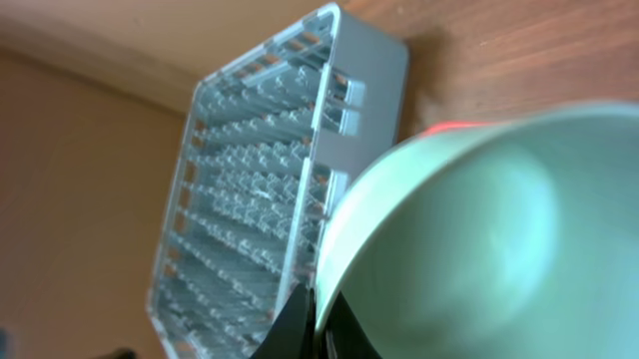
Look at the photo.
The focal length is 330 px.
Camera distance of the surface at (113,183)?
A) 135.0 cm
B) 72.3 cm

B)

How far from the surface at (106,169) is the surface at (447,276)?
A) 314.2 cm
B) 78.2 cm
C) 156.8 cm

B)

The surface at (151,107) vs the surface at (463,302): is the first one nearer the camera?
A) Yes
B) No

B)

